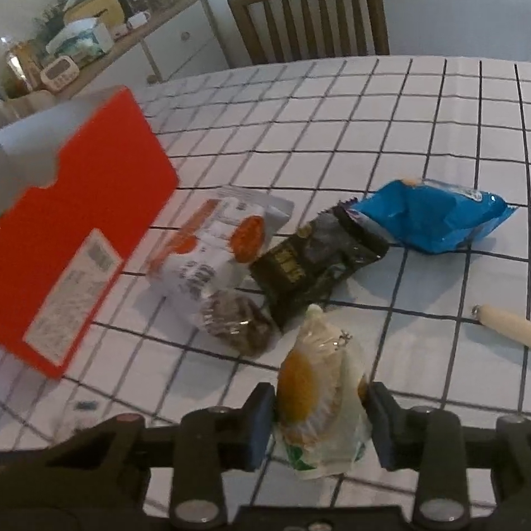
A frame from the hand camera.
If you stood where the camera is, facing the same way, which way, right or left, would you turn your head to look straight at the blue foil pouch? Right
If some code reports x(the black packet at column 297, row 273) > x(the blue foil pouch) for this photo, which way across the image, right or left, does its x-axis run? Left
